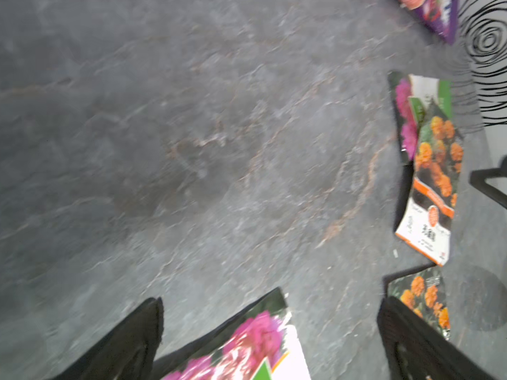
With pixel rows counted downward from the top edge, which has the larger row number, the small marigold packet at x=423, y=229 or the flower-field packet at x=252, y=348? the flower-field packet
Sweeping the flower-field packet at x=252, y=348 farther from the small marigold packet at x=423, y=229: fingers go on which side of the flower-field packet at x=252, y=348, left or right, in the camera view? right
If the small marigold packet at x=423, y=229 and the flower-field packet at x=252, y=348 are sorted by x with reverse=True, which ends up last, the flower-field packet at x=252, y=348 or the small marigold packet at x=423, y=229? the flower-field packet
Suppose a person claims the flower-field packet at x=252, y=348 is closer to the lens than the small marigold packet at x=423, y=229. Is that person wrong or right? right
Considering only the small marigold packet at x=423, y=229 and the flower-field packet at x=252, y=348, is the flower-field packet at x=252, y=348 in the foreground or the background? the foreground
